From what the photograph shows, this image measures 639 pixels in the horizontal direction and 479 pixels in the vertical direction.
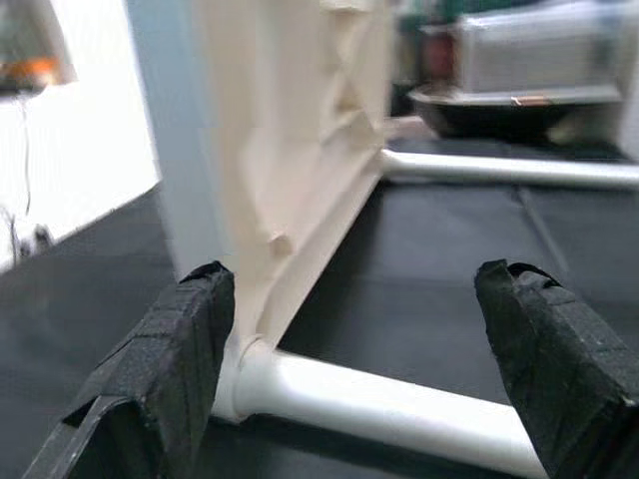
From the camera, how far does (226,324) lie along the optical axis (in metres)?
0.095

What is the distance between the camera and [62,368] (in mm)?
302

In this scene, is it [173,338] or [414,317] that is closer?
[173,338]

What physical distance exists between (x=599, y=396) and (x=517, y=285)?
28 mm

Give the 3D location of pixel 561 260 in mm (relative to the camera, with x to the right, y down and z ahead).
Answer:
(242, 28, 404)

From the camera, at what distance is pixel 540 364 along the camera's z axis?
76 millimetres

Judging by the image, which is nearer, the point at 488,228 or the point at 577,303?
the point at 577,303

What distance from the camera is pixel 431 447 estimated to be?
209 millimetres

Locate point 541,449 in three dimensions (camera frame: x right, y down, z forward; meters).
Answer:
(0.043, 0.042, 0.078)

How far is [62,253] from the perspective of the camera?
1.579 ft

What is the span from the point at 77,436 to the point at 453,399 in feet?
0.667

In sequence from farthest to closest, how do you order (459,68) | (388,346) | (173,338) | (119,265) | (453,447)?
(459,68) → (119,265) → (388,346) → (453,447) → (173,338)

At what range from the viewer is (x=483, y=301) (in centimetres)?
10.1

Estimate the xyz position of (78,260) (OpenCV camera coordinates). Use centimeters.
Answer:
(-28.0, 3.2, 46.3)

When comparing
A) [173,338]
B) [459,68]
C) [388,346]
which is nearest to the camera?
[173,338]

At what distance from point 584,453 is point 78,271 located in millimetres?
483

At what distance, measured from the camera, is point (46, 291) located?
40.5 cm

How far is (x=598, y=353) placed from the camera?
65mm

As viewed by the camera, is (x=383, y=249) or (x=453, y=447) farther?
(x=383, y=249)

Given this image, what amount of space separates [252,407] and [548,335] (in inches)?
7.80

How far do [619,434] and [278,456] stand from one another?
198 mm

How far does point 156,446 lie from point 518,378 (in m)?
0.070

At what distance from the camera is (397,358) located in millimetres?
290
